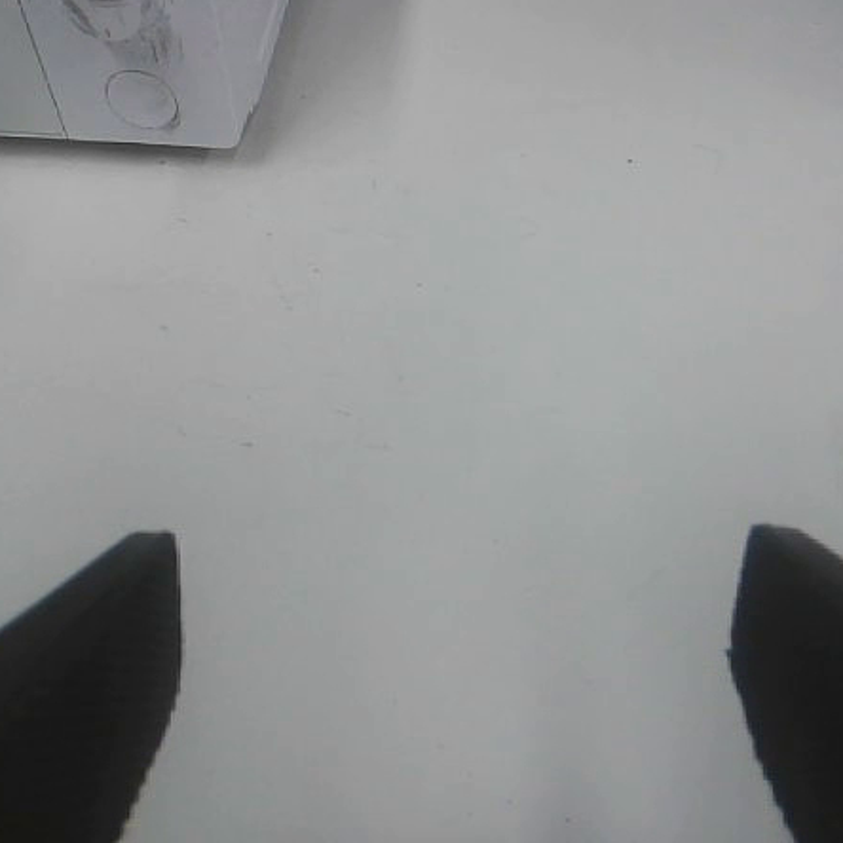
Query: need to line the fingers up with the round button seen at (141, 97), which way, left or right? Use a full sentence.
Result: In the photo, the round button seen at (141, 97) is found to the left of the gripper.
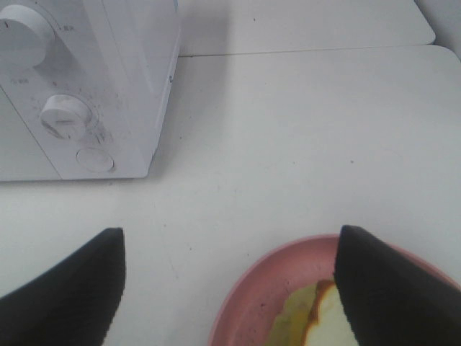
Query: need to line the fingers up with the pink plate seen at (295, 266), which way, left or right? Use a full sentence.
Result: In the photo, the pink plate seen at (295, 266) is found to the right of the gripper.
